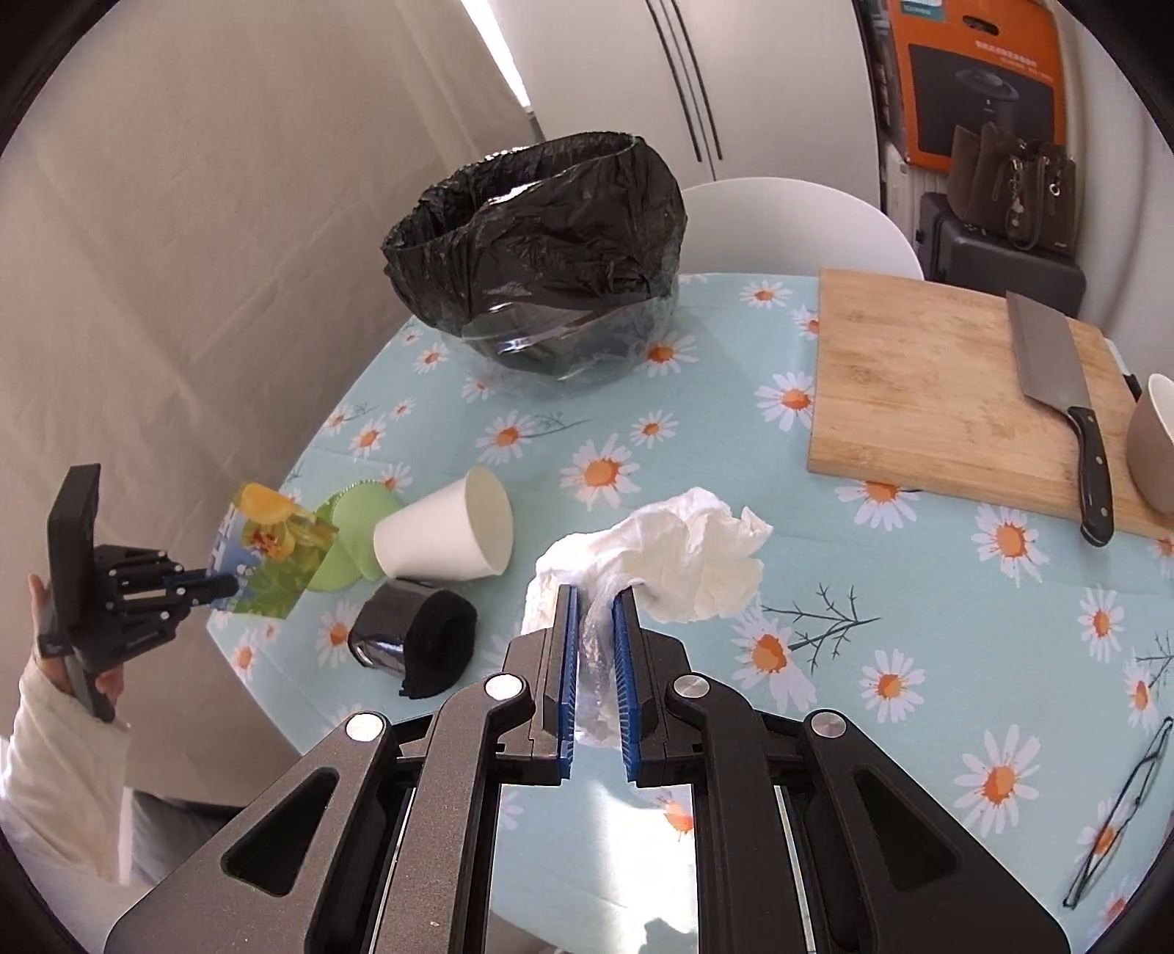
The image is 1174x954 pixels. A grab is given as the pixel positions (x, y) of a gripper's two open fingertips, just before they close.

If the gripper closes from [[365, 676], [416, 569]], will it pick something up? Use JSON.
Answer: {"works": false, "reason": "blocked"}

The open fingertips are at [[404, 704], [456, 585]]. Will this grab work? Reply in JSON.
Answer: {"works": true}

